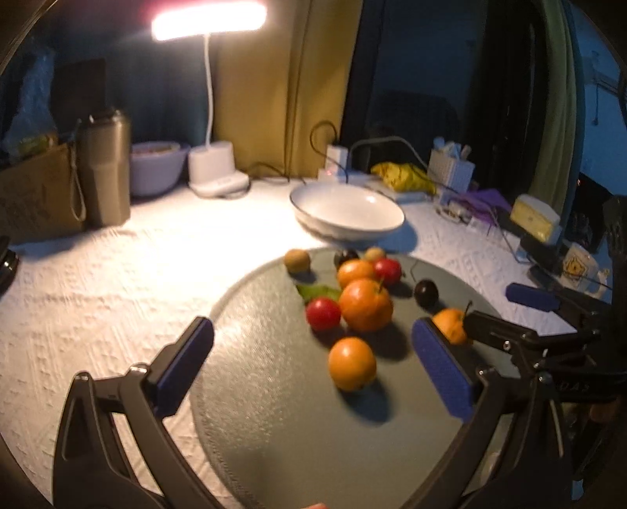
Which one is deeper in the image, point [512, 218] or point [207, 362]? point [512, 218]
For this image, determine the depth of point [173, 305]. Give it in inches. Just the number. 7.2
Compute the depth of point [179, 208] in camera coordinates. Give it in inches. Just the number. 13.1
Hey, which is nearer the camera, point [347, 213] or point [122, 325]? point [122, 325]
